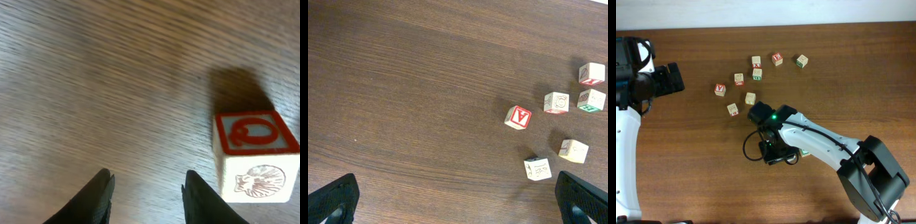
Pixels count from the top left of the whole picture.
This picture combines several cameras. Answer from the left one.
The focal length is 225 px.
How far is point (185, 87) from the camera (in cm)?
10.8
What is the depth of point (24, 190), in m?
0.168
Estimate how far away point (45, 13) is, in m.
0.097
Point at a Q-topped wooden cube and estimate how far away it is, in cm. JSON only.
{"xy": [252, 156], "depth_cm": 8.9}
